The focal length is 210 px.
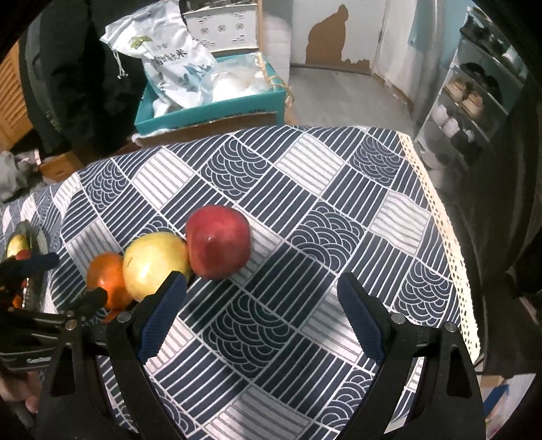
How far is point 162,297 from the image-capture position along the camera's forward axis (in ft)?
0.273

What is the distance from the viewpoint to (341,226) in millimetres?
238

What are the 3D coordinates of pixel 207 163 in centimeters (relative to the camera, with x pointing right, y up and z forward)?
(-7.5, 7.5, 27.1)

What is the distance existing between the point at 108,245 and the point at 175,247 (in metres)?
0.134

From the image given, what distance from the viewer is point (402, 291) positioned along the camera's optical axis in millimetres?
190

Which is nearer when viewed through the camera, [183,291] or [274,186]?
[183,291]

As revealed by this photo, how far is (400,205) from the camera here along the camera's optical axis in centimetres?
23.3

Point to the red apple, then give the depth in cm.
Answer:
(219, 242), 17.2 cm

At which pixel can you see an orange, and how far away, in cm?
(103,274), 15.5 cm

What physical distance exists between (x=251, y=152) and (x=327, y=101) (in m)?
1.022

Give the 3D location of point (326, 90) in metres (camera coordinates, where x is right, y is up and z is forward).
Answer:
(0.398, 0.799, 1.079)

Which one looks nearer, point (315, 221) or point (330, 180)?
point (315, 221)

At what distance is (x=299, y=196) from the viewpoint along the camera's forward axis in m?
0.259

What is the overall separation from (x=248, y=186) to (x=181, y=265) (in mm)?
134

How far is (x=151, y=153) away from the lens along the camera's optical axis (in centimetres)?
27.2

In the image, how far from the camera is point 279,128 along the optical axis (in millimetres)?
287

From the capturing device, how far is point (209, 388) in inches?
5.93

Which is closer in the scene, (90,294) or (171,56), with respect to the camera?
(90,294)

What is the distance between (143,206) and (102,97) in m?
0.497
